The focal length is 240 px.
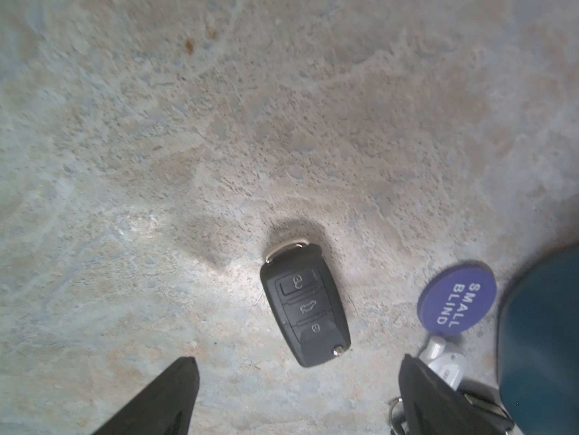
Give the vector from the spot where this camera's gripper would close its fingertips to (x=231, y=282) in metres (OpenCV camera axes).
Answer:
(-0.033, -0.023, 0.030)

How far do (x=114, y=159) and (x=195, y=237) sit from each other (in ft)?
0.137

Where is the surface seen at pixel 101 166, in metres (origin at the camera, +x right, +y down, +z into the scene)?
(-0.074, -0.018, 0.100)

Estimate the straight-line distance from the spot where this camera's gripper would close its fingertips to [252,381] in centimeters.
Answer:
7.5

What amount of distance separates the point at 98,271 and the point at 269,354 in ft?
0.318

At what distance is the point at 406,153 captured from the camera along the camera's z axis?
0.350ft

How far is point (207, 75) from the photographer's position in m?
0.091

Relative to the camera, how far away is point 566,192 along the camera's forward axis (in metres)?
0.120

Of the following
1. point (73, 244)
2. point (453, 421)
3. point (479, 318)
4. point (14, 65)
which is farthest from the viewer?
point (479, 318)

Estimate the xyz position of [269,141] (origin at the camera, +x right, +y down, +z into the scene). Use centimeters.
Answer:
(-0.8, -2.9, 10.1)

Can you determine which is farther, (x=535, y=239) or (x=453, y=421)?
(x=535, y=239)

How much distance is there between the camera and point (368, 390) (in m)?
0.162

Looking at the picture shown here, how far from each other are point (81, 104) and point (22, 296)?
0.092 metres

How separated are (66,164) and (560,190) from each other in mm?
226

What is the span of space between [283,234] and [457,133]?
89mm

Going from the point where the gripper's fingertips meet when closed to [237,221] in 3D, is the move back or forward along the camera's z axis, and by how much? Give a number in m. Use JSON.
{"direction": "forward", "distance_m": 0.019}

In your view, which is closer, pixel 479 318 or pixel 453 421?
pixel 453 421

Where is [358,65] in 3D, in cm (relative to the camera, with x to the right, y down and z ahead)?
(2.6, -5.4, 9.3)

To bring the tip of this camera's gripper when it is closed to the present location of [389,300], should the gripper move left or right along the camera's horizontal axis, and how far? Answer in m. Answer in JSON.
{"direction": "right", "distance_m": 0.053}

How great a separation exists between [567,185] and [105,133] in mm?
213

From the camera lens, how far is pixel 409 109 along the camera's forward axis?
0.100 m

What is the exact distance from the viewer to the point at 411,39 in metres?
0.091

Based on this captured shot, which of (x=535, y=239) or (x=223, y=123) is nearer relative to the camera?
(x=223, y=123)

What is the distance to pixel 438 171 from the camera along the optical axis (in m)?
0.111

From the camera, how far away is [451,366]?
5.64 inches

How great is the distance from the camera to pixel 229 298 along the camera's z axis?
0.127m

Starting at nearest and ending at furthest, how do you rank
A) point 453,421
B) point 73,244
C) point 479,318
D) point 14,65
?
point 453,421 → point 14,65 → point 73,244 → point 479,318
